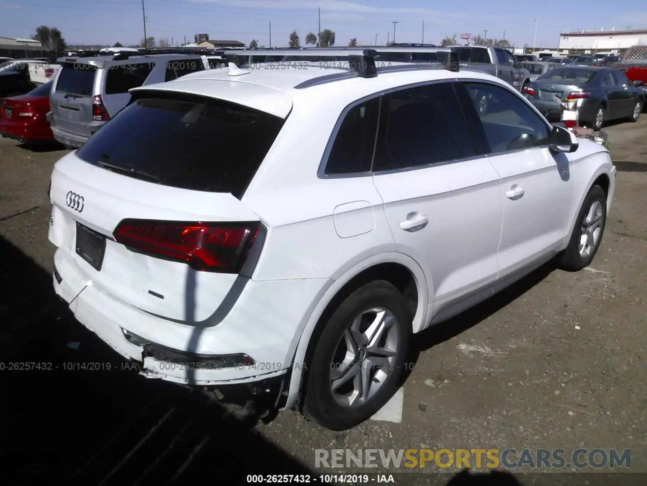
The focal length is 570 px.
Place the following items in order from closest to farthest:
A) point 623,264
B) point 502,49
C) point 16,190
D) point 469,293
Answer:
point 469,293, point 623,264, point 16,190, point 502,49

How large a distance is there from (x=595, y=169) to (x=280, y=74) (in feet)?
10.0

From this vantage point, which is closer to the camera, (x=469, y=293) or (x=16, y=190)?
(x=469, y=293)

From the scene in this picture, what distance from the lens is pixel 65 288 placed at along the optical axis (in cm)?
304

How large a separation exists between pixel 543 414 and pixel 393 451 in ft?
3.15

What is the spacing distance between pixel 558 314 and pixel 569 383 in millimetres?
1018

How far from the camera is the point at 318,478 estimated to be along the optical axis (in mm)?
2816

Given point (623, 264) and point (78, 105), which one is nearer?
point (623, 264)

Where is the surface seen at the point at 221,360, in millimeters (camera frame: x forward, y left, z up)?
(2471, 441, -508)

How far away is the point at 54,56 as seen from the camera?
1428 inches

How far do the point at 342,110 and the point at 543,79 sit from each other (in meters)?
13.2

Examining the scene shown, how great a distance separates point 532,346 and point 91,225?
9.88 feet

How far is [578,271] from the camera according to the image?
17.5ft

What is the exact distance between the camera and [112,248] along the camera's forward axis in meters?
2.65

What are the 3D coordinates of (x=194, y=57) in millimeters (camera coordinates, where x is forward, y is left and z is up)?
(10148, 2298, 3295)

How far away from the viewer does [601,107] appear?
47.6ft

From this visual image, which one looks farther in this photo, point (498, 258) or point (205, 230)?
point (498, 258)

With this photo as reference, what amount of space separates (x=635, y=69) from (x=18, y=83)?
21.1 metres

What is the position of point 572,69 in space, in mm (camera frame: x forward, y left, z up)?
(14867, -6490, 4527)

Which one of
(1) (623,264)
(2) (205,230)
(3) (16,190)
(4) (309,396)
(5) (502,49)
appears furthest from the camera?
(5) (502,49)

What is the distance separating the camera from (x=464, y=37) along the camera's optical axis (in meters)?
24.8

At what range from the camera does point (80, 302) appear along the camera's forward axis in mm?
2867

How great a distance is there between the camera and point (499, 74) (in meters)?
15.9
